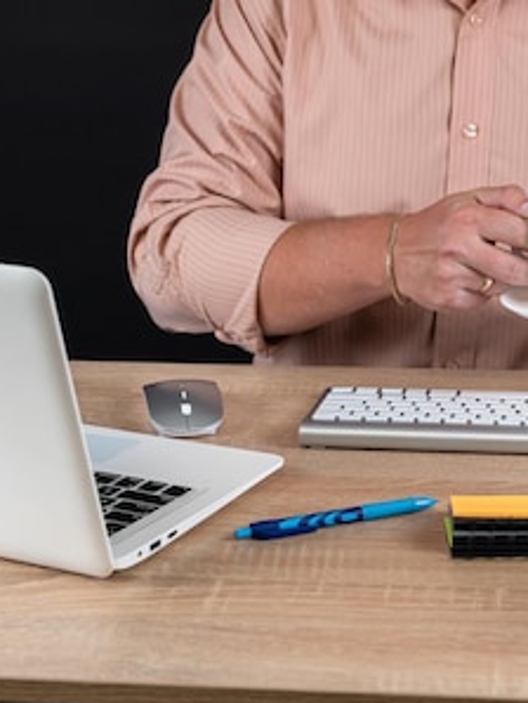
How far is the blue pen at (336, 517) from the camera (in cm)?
161.5
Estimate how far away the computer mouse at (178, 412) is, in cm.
187.0
